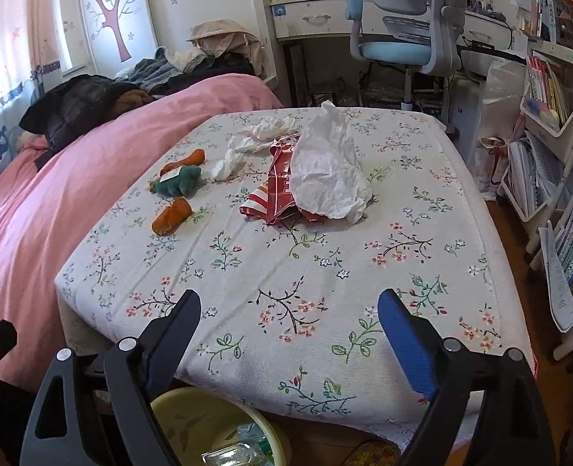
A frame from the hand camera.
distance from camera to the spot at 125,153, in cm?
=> It's roughly 38.5 cm from the lens.
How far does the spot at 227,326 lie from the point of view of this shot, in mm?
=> It's 166 mm away.
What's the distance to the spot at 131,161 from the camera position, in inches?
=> Its depth is about 15.0 in.
